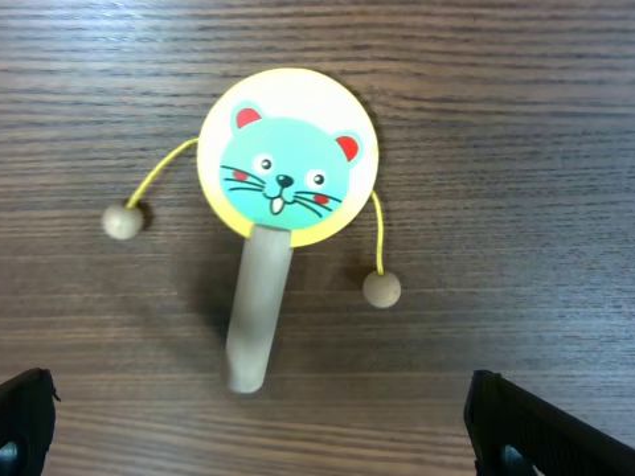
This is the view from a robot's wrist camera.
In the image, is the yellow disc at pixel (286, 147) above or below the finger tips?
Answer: The yellow disc at pixel (286, 147) appears above the finger tips in the image.
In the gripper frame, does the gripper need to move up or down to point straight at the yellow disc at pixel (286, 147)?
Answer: Move up.
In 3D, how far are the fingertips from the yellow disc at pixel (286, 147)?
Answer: It measures 6.4 centimetres.
